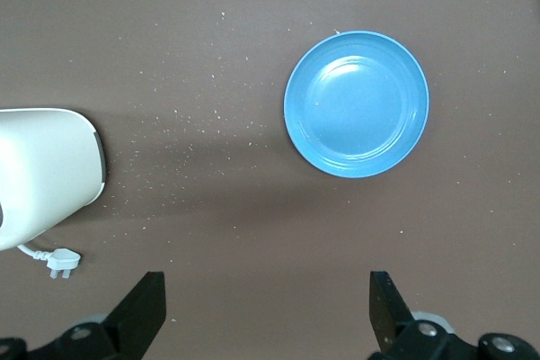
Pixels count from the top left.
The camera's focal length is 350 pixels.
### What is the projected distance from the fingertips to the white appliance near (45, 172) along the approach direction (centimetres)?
18.5

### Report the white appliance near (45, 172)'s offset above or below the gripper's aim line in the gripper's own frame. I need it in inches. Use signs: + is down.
-0.8

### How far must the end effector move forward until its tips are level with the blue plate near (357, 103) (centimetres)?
33.4

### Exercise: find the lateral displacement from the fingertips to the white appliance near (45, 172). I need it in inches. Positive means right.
-9.3

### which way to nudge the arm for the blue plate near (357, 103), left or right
right

